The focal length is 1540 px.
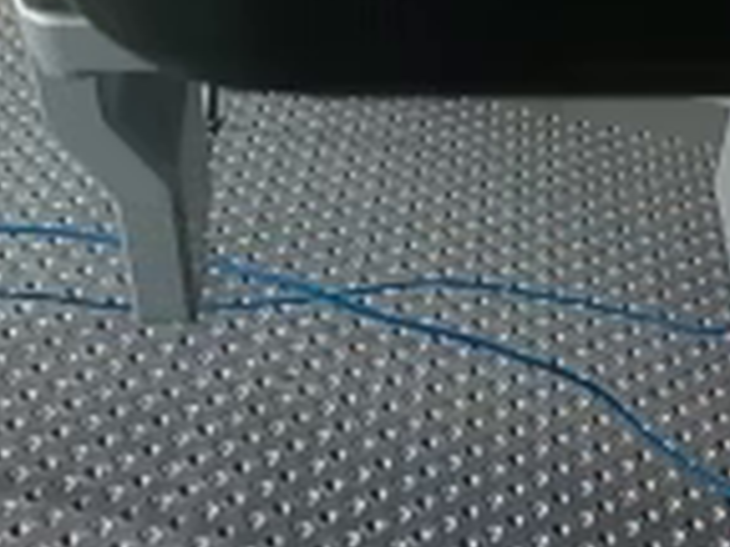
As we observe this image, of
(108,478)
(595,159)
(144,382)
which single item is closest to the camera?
(108,478)

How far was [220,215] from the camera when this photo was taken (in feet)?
2.70

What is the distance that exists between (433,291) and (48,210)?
0.20m

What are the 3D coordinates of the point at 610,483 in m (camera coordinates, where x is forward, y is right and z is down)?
(0.698, 0.111, 0.095)

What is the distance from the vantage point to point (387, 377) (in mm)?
733

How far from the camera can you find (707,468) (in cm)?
71.3

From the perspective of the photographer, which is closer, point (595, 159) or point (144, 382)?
point (144, 382)

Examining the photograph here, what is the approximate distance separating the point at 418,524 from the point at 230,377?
117 mm

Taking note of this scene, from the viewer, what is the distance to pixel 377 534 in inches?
25.47

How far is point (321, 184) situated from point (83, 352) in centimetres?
20.6

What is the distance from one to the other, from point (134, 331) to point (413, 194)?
0.21 m

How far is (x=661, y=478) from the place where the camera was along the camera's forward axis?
2.318 feet

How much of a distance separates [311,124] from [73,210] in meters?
0.18

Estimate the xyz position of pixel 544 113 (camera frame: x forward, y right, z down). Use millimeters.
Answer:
(982, 115, -102)

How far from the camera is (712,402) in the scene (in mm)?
761

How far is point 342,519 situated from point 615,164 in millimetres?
375

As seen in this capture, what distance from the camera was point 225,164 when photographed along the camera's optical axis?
0.87m

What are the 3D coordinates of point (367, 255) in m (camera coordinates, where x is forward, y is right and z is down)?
(0.817, 0.001, -0.009)

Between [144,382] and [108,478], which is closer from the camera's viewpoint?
[108,478]

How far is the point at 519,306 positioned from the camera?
80.2 cm

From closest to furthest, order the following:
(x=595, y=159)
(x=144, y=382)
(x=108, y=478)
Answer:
(x=108, y=478) < (x=144, y=382) < (x=595, y=159)

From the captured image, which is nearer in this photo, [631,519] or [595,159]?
[631,519]

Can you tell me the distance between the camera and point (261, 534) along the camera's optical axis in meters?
0.64
